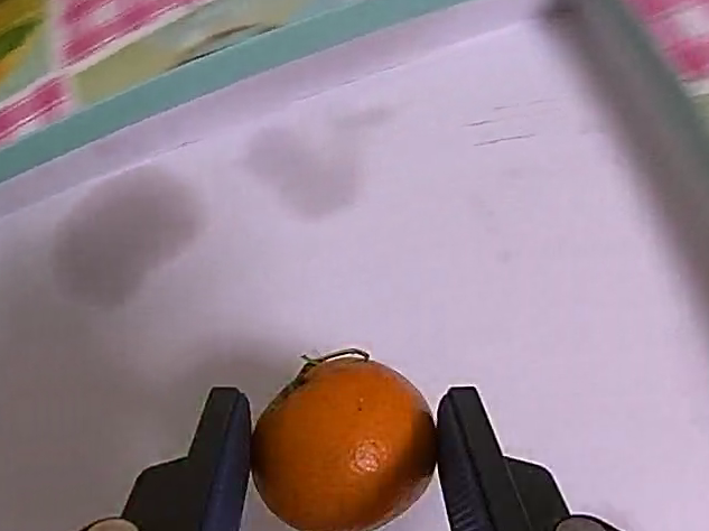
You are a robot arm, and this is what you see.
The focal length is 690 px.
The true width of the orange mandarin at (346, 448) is 3.2 centimeters.
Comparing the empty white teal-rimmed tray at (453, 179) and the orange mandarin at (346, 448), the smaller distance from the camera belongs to the orange mandarin.
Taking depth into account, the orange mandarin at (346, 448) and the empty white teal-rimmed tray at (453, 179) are 10.7 centimeters apart.
